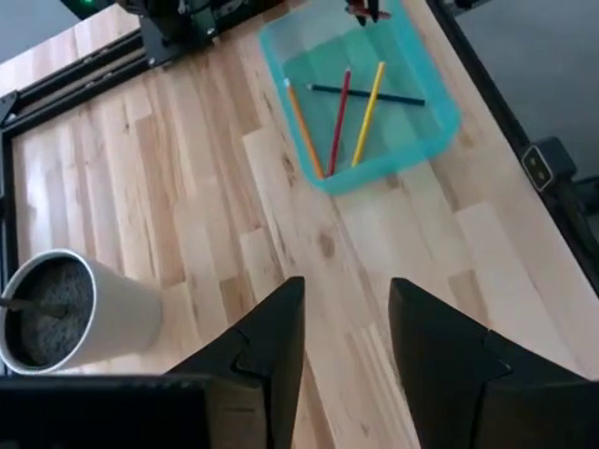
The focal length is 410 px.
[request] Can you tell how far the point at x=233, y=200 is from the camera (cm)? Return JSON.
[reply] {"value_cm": 56.8}
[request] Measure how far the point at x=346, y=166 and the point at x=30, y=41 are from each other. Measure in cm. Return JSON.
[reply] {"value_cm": 258.2}
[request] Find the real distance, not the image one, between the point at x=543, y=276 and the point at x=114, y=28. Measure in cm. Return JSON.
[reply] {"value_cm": 79.0}
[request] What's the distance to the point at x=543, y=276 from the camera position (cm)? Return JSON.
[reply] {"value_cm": 42.1}
